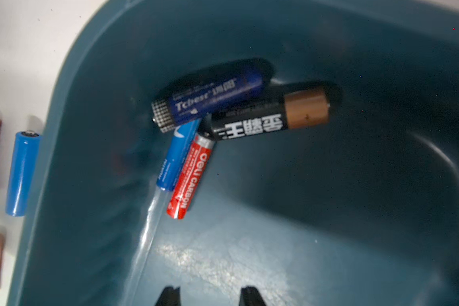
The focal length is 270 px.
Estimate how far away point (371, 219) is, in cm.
11.7
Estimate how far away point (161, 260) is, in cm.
15.0
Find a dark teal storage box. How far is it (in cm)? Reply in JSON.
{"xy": [397, 221], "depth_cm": 11.5}
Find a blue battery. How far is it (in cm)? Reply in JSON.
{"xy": [26, 139], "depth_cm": 15.8}
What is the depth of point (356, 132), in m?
0.115
